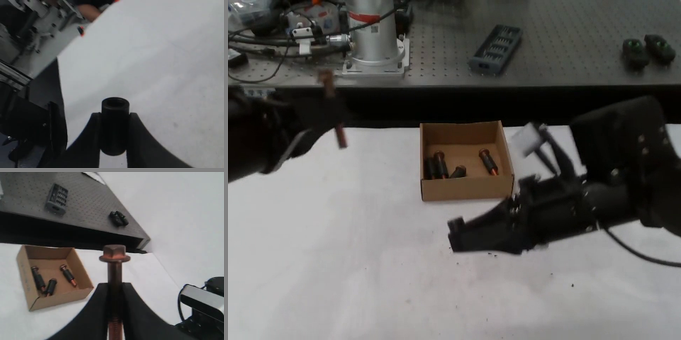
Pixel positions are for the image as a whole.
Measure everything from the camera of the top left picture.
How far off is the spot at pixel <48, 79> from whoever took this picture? 59.6 cm.
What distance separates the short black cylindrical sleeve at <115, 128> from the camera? 10.3 cm.
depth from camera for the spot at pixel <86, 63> 50.2 cm.
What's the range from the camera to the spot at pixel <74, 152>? 7.2 cm.
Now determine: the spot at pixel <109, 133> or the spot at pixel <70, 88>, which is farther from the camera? The spot at pixel <70, 88>.
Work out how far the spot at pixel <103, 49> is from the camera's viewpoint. 48.5 cm.
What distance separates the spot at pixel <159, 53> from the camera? 35.0 cm.
